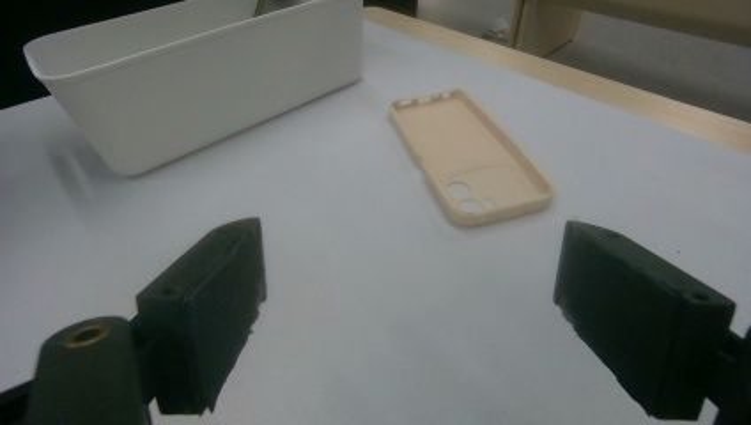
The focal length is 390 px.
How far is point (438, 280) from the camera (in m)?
0.24
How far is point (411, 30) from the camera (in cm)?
58.1
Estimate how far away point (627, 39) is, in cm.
205.5
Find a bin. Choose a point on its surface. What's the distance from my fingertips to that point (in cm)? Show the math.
Where the fingertips would meet: at (405, 235), depth ≈ 11.2 cm
Bin: at (204, 80), depth ≈ 31.1 cm
Forward = object depth - fingertip depth = 31.1 - 11.2 = 19.9 cm
Right of the fingertips ≈ -14.7 cm
Down from the fingertips ≈ -11.4 cm
Straight-line distance = sqrt(forward^2 + right^2 + down^2) = sqrt(19.9^2 + (-14.7)^2 + (-11.4)^2) = 27.2 cm
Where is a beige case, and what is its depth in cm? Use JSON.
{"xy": [470, 160], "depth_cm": 32.2}
